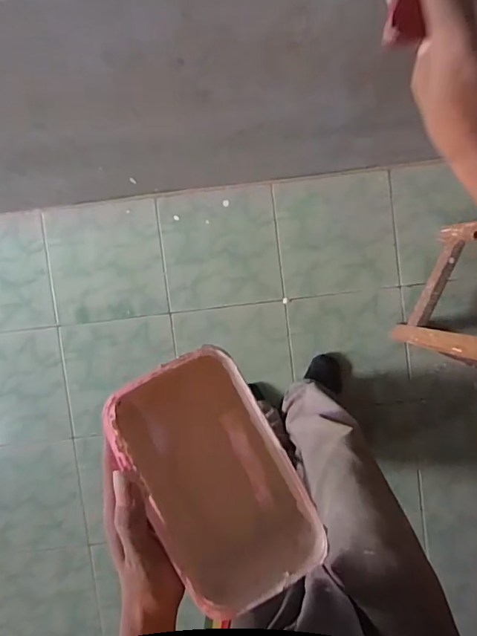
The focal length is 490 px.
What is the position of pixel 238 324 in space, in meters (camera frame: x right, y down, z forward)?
(0.001, 0.016, 1.269)

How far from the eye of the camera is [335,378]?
4.084 ft

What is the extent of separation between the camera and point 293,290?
4.114 feet

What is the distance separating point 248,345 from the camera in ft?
4.180

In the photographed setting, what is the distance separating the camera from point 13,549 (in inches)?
51.14

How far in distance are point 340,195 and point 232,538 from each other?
3.176ft

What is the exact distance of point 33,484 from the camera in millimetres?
1294

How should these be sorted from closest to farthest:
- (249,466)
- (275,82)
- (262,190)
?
(249,466) < (275,82) < (262,190)

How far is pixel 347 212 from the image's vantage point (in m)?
1.224

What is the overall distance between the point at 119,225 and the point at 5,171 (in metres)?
0.384

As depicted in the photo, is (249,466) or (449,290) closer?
(249,466)

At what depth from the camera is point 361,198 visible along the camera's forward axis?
122.2cm

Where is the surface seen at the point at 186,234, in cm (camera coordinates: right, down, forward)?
(-13.4, -21.3, 125.2)

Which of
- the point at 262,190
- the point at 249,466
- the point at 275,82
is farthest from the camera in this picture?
the point at 262,190

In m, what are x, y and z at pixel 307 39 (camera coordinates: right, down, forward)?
(0.075, -0.303, 0.533)

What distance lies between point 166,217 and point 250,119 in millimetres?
552

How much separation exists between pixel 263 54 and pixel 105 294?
2.674ft

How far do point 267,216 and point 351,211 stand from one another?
0.207 meters

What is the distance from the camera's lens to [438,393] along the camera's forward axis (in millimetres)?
1252

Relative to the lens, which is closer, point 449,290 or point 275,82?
point 275,82

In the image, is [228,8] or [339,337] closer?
[228,8]

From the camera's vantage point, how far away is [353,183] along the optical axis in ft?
3.988

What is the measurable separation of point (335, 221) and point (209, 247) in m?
0.322
